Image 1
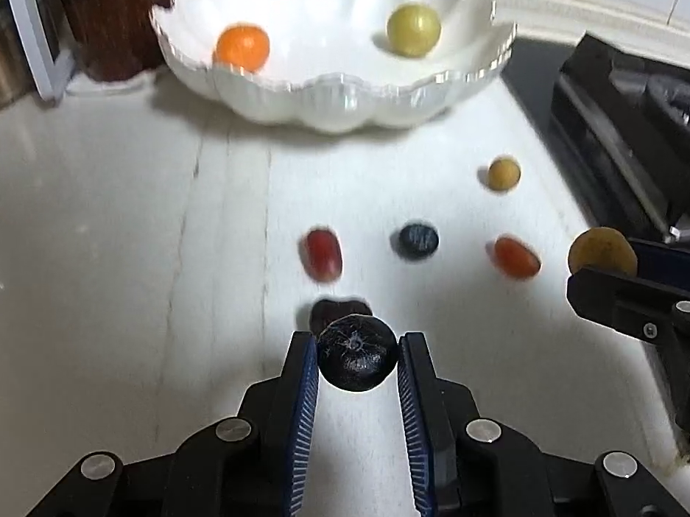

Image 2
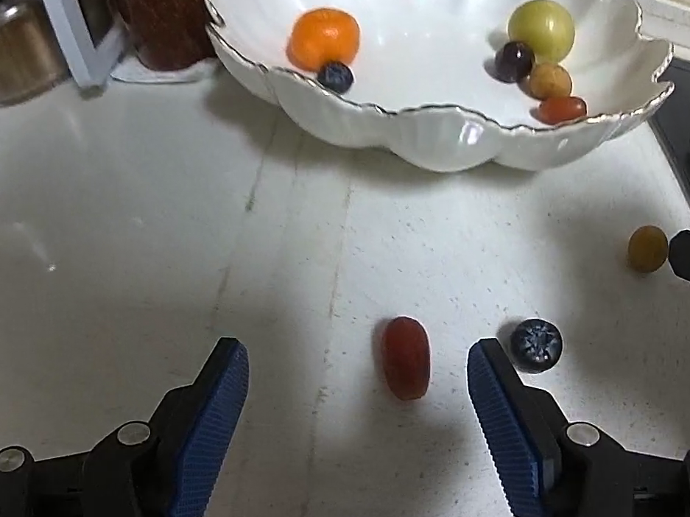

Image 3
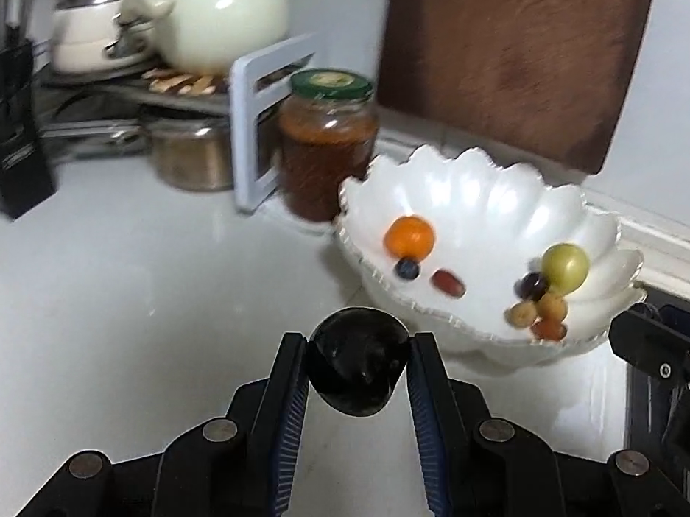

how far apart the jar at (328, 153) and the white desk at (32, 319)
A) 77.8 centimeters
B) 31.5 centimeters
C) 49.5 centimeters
B)
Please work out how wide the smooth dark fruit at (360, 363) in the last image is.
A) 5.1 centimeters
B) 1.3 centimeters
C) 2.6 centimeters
C)
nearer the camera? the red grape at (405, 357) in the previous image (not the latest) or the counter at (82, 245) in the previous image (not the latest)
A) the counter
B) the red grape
B)
